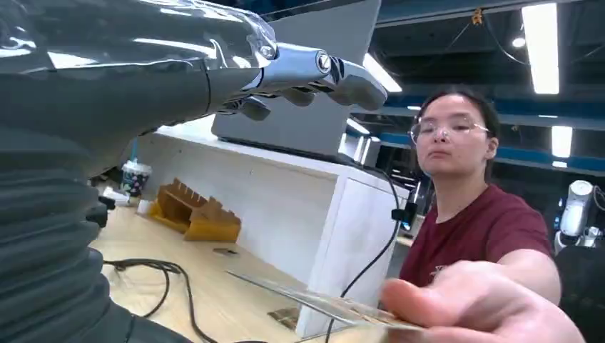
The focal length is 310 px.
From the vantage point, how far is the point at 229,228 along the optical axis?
0.758 metres

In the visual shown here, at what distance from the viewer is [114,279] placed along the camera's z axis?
387mm

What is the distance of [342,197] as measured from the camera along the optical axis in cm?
39.9

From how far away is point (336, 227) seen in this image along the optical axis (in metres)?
0.399

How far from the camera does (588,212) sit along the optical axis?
1393mm
